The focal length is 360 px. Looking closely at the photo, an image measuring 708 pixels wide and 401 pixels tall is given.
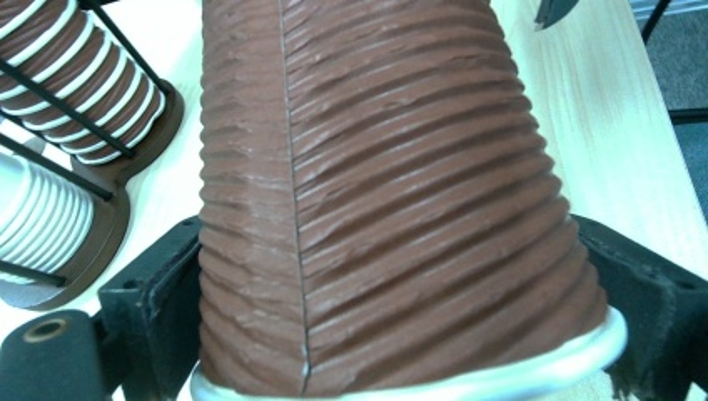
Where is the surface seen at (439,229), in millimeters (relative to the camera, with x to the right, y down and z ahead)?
(13, 4, 53)

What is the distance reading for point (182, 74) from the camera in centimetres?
33.9

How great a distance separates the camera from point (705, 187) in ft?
0.716

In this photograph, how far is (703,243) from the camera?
15.3 cm

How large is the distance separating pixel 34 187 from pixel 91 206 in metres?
0.038

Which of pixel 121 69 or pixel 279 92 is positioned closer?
pixel 279 92

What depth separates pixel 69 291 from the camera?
23.8 centimetres

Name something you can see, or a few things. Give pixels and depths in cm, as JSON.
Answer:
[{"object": "cup", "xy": [393, 208], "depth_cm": 5.4}]

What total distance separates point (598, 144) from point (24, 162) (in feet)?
1.126

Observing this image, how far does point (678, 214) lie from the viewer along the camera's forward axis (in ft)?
0.527

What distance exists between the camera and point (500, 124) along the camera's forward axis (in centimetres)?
6.1

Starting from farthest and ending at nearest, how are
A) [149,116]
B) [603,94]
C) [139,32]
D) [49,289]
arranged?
[139,32], [149,116], [49,289], [603,94]

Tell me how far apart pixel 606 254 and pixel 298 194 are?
0.062 m

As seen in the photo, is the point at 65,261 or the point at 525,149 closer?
the point at 525,149

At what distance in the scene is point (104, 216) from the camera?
25.8cm

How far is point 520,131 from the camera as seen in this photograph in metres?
0.064

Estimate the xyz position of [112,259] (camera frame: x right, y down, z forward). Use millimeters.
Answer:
(-168, 41, 251)

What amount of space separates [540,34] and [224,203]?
248 millimetres
